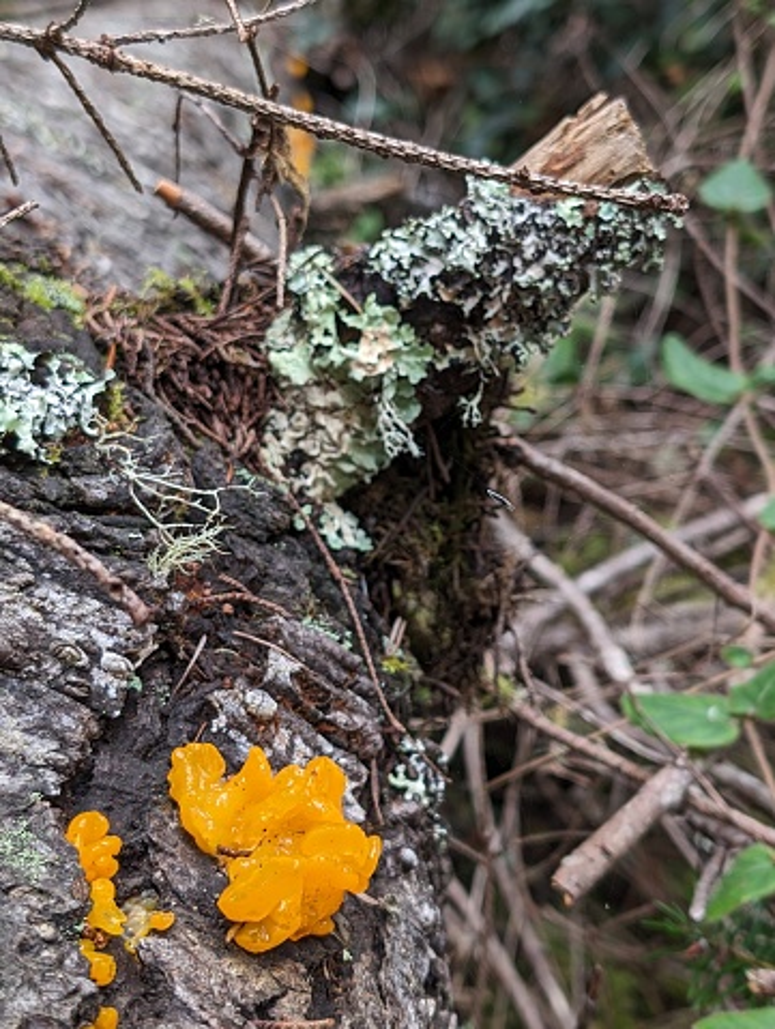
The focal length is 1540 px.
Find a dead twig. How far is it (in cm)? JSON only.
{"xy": [621, 832], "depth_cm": 45.0}
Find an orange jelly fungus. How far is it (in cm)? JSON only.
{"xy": [273, 841], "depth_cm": 35.9}
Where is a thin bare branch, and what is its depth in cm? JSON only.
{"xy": [97, 121], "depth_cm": 39.6}
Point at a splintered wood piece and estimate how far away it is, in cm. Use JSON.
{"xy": [593, 147], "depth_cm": 41.6}
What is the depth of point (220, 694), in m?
0.38
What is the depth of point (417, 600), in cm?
44.8
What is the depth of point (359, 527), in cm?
43.9
